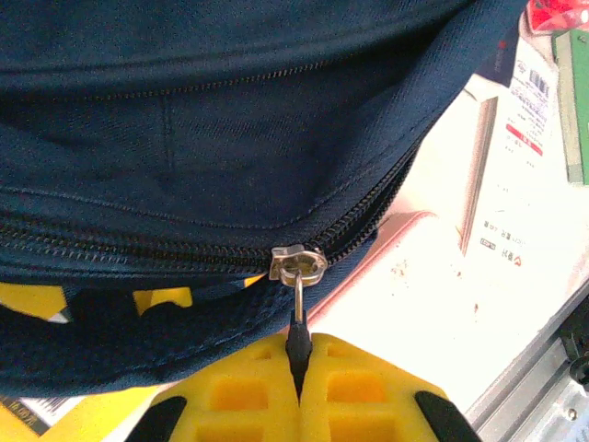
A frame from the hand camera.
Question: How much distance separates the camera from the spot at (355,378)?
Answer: approximately 7 cm

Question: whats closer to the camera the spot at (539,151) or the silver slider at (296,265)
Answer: the silver slider at (296,265)

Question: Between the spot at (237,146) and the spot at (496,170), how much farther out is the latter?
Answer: approximately 14 cm

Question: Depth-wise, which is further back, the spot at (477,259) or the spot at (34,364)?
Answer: the spot at (477,259)

